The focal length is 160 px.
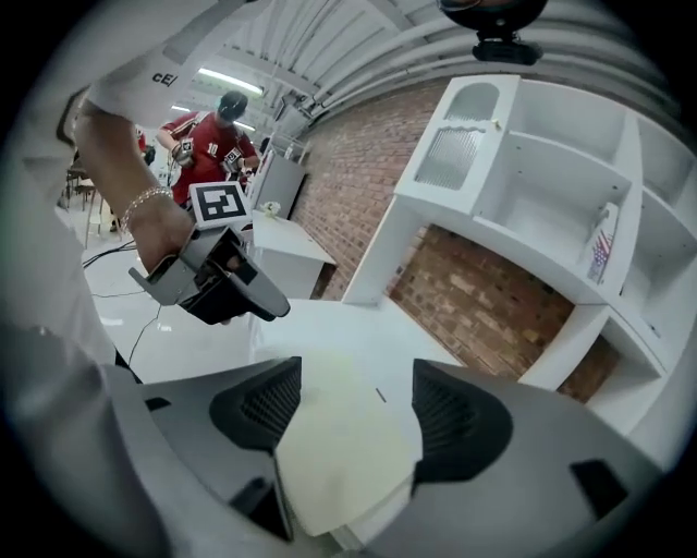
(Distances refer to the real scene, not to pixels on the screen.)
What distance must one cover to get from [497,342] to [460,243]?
426 millimetres

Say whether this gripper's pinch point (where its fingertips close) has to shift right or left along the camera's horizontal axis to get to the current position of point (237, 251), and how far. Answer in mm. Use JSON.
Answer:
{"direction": "left", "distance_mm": 110}

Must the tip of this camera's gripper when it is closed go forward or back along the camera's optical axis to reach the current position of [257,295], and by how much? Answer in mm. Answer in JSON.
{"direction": "forward", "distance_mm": 54}

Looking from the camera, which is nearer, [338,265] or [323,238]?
[338,265]

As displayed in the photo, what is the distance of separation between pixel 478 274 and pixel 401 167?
795 millimetres

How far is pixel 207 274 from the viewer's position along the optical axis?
6.22 inches

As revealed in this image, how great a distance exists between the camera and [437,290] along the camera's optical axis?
68.5 centimetres

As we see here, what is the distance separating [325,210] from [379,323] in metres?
1.27

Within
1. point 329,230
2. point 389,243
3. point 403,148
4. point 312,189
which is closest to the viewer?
point 389,243

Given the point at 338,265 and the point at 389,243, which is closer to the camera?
the point at 389,243

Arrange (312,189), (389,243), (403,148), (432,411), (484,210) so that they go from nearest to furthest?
(432,411) → (484,210) → (389,243) → (403,148) → (312,189)

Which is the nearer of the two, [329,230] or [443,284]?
[443,284]

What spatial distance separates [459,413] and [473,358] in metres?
0.70

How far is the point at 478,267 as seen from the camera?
0.56 m

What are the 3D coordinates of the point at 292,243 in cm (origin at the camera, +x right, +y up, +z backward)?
(-44.7, 26.1, -122.3)

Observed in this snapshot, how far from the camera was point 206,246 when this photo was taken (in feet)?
0.43

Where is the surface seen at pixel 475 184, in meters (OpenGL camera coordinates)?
(0.327, 0.242, -0.337)

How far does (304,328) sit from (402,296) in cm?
53.2

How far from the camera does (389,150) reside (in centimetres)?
100.2

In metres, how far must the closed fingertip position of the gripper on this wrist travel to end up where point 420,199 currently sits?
0.52

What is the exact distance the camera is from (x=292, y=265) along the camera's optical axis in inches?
43.41

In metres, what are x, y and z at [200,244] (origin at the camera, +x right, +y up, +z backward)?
(-0.146, 0.032, -0.128)

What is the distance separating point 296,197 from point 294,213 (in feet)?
0.89

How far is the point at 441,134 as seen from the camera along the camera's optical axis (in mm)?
418

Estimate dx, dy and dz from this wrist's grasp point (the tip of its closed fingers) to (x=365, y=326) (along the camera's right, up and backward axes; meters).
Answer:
(0.066, -0.138, -0.519)

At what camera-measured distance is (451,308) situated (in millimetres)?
626

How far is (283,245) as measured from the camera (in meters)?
1.09
